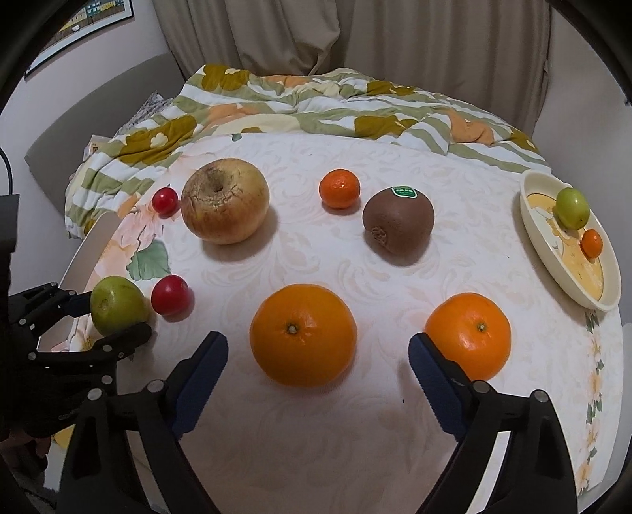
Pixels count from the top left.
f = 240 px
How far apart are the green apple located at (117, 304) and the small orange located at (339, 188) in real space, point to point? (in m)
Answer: Close to 0.199 m.
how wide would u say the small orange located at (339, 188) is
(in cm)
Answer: Approximately 3.5 cm.
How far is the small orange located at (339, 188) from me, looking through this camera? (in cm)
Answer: Depth: 19.2 cm.
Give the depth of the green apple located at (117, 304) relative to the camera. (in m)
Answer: Around 0.133 m.
